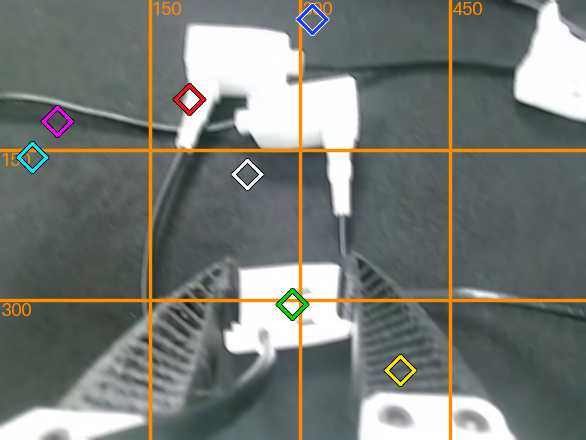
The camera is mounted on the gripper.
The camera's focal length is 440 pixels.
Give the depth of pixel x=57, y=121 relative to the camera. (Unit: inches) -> 8.5
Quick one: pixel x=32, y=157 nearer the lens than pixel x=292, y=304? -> no
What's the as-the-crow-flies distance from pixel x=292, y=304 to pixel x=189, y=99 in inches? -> 4.4
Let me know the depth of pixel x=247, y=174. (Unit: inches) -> 8.3
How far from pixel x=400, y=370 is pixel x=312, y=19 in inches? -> 8.2
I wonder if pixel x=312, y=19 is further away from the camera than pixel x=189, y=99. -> yes
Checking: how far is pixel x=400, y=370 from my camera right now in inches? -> 3.6
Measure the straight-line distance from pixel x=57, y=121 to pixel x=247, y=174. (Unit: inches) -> 3.9
